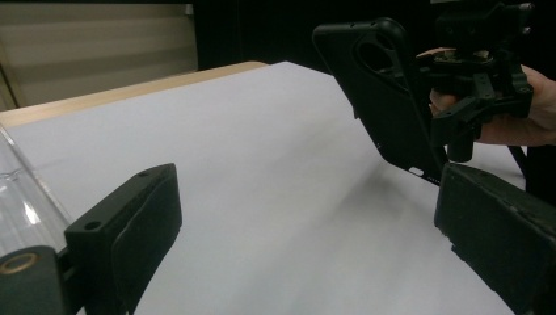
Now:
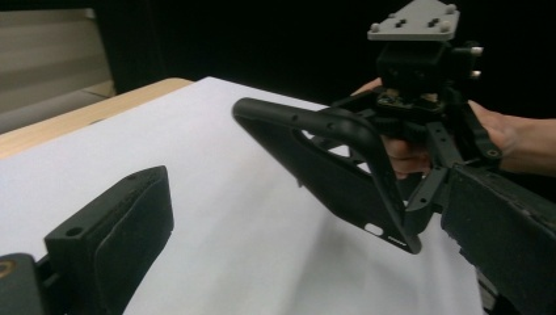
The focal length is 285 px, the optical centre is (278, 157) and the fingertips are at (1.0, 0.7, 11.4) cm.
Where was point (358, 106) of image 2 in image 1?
[418, 66]
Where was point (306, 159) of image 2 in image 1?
[361, 85]
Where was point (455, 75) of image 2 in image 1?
[506, 32]
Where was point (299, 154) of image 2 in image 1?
[356, 79]
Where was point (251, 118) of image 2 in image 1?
[323, 33]
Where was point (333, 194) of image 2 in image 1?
[384, 133]
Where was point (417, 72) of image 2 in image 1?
[470, 29]
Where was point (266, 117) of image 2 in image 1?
[334, 30]
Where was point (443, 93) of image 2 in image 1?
[497, 54]
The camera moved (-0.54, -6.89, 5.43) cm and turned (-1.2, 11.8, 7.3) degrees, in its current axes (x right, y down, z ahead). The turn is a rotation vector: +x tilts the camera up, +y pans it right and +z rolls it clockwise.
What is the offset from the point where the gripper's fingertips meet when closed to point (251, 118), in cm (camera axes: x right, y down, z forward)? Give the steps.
Match in image 1: (323, 33)
Lens distortion: small
With the camera's turn undone = (323, 33) rotated by (1.2, -11.8, -7.3) degrees = (248, 26)
Shift in y = 26 - 118 = -92 px
Pixels from centre = 26 - 157 = -131 px
Depth = (focal length · move down - pixels from centre · move ahead) / shift = (285 · (-6.89) - (-131) · 5.43) / (-92) = (-1963.65 - (-711.33)) / (-92) = -1252.32 / (-92) = 13.6 cm
Right of the camera = (x - centre x) · depth / focal length = (251 - 278) · 13.6 / 285 = -1.3 cm
Down from the camera = (y - centre y) · depth / focal length = (118 - 157) · 13.6 / 285 = -1.9 cm
From the fingertips = (right, down, depth) - fingertips = (-1.3, -1.9, 13.6) - (1.0, 0.7, 11.4) = (-2.3, -2.6, 2.2) cm
Between the fingers? no
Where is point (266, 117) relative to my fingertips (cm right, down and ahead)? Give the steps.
Match in image 1: (334, 30)
Lens distortion: small
With the camera's turn undone = (334, 30) rotated by (1.2, -11.8, -7.3) degrees = (258, 22)
Shift in y = 22 - 117 = -95 px
Pixels from centre = 22 - 157 = -135 px
Depth = (focal length · move down - pixels from centre · move ahead) / shift = (285 · (-6.89) - (-135) · 5.43) / (-95) = (-1963.65 - (-733.05)) / (-95) = -1230.6 / (-95) = 13.0 cm
Right of the camera = (x - centre x) · depth / focal length = (266 - 278) · 13.0 / 285 = -0.5 cm
Down from the camera = (y - centre y) · depth / focal length = (117 - 157) · 13.0 / 285 = -1.8 cm
From the fingertips = (right, down, depth) - fingertips = (-0.5, -1.8, 13.0) - (1.0, 0.7, 11.4) = (-1.5, -2.5, 1.6) cm
Between the fingers? no
